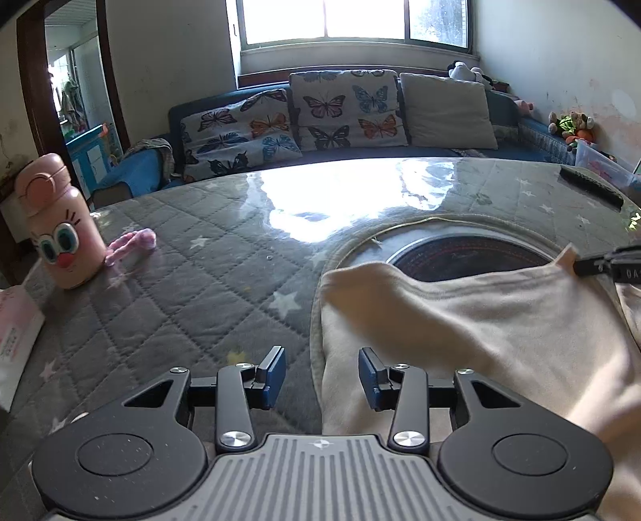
measured depth of the table seen at <200, 281>:
10 inches
the cream garment seen at <480, 329> camera range:
7 inches
depth reading for the surface at <269, 249>:
11 inches
the surface at <154, 331> depth estimate:
8 inches
the surface at <500, 69> depth value:
66 inches
the surface at <199, 315> z-depth:
9 inches
estimated depth of the surface at <182, 50>:
48 inches
